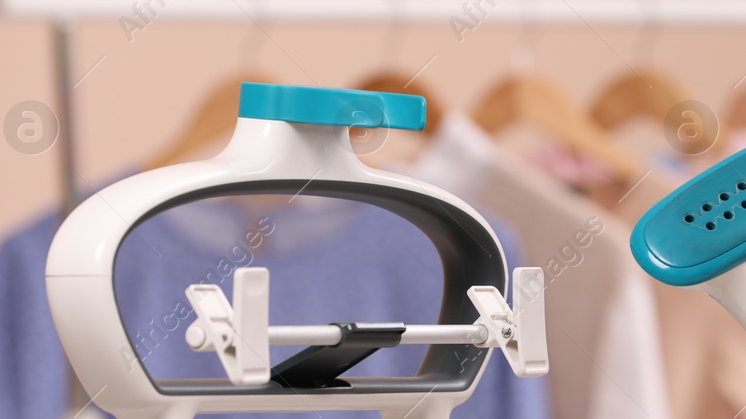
Operator: Which one is less deep in the scene, the teal top piece of stand located at (332, 106) or the wooden hanger located at (552, 120)?
Robot: teal top piece of stand
Operator: The teal top piece of stand located at (332, 106) — real length, in millimetres? Number only.
Robot: 105
Operator: How far away from the viewer does the horizontal metal bar on stand located at (407, 335) sit, in millimetres? Number only.
Robot: 1071
